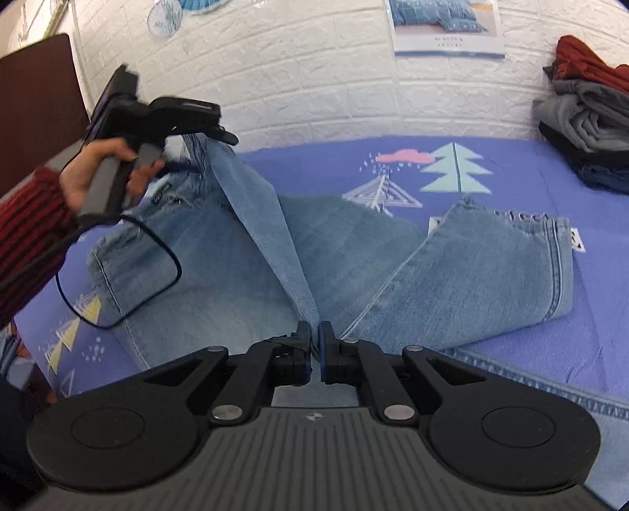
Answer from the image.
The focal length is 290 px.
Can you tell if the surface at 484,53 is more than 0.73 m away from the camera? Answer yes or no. No.
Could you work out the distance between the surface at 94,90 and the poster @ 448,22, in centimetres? 111.8 cm.
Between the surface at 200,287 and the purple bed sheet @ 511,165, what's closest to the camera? The surface at 200,287.
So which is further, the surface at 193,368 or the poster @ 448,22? The poster @ 448,22.
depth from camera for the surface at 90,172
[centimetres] 20.4 cm.
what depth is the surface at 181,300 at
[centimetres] 25.0 cm.
